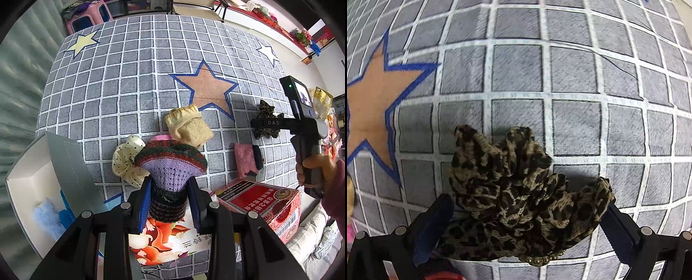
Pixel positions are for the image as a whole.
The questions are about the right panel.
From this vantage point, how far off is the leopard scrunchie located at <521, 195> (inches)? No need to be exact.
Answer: about 3 inches
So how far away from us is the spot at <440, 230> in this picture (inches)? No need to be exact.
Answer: about 3 inches
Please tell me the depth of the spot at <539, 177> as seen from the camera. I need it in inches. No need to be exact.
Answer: about 3 inches
